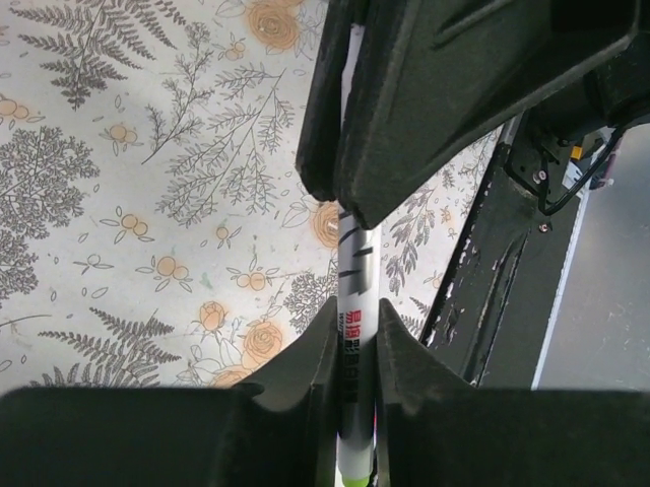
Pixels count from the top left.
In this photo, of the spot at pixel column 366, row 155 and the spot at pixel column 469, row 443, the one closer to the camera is the spot at pixel column 469, row 443.
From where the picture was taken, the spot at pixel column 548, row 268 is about 43 cm away.
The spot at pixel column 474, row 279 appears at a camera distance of 39 cm.
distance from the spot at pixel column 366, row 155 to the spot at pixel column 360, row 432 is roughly 7 cm
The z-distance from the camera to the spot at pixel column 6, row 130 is 28 cm.
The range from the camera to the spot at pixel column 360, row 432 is 11 cm.
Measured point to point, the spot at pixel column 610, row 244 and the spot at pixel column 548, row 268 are 11 cm apart.
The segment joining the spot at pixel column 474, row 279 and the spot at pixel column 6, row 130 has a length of 36 cm.
